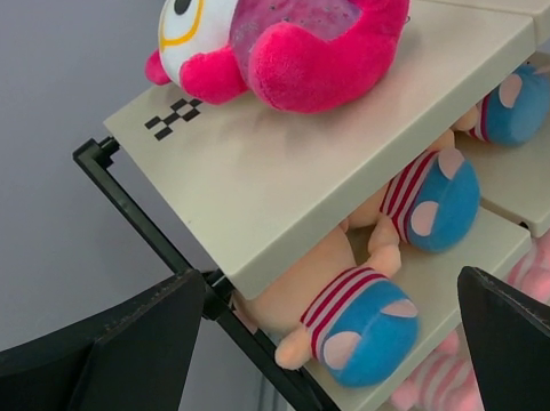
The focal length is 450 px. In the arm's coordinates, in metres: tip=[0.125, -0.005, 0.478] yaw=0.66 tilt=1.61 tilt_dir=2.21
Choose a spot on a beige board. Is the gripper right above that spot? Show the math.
Beige board: at (532, 182)
Spot straight below the gripper: (359, 326)
Offset right in the picture ~ 0.125 m
Offset up in the picture ~ 0.235 m
Picture right, in the arm's axes = (cos(yaw), sin(yaw)) = (cos(0.66), sin(0.66)) = (0.790, 0.613)
Picture up, in the arm's axes = (-sin(yaw), cos(yaw)) = (-0.613, 0.790)
Move = offset right * picture right + offset up * picture up = 0.125 * (0.790, 0.613) + 0.235 * (-0.613, 0.790) = (-0.045, 0.262) m
Goal = tip + move = (0.125, -0.005) + (-0.045, 0.262) = (0.080, 0.257) m
Distance to move = sqrt((-0.045)**2 + 0.262**2) = 0.266 m
Lined up (within 0.02 m)? 0.266 >= 0.02, so no
